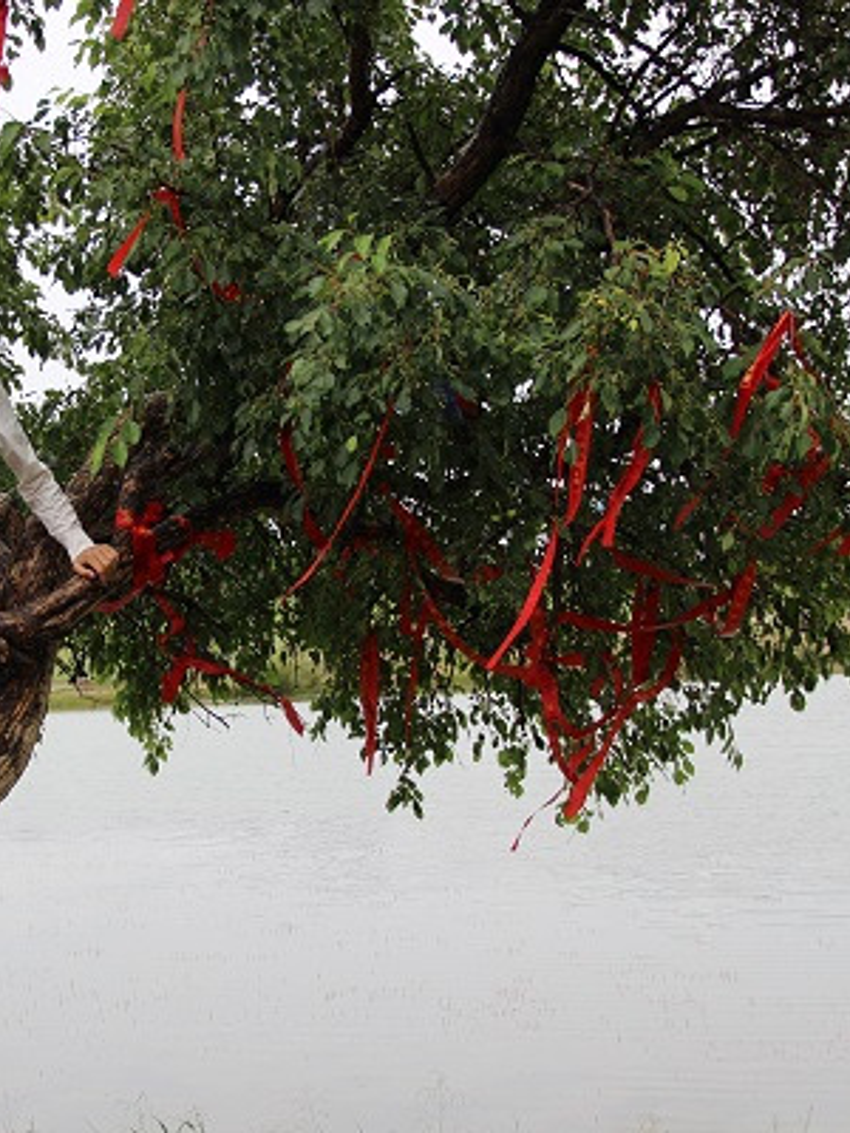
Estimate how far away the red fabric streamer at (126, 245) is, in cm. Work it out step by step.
Opposite edges: (144, 213), (110, 277)
Actual span ≈ 25.8 cm
Span in pixels = sqrt((144 - 110)^2 + (277 - 213)^2) = 72 px
Focal length ≈ 2000 px
Distance from the camera = focal length * actual span / span in pixels = 2000 * 25.8 / 72 = 716.7 cm
